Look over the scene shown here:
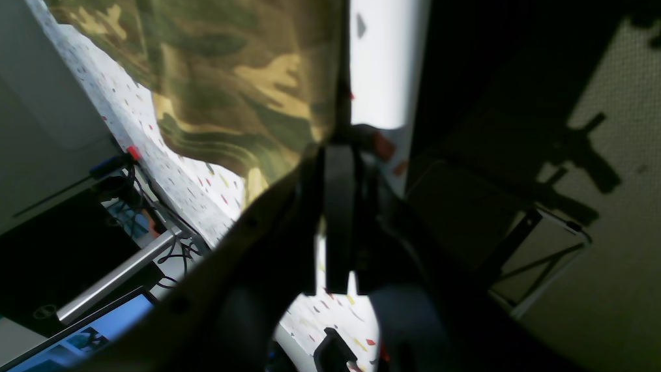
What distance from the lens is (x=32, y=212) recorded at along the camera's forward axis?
0.749 metres

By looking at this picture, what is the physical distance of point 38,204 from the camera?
0.750 metres

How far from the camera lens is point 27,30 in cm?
63.0

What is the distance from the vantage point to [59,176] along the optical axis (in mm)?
758

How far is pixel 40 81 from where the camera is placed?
26.45 inches

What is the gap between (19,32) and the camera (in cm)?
62.3

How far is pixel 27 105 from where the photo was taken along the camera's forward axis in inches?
26.43

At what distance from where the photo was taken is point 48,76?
678mm

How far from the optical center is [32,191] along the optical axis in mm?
733

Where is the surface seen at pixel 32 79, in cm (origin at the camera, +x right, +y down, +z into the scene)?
(-55.3, -19.8, 66.1)
